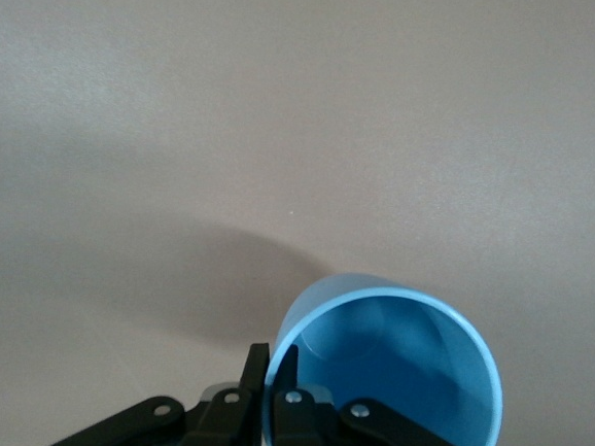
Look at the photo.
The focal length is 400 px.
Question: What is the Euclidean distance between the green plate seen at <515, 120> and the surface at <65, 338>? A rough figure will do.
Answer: can't see any green plate

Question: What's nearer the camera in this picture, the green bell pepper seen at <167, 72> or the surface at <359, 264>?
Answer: not visible

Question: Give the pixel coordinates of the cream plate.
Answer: can't see any cream plate

Question: Locate the blue cup and estimate the distance from the camera (meters).
Answer: <397, 373>, 0.20 meters

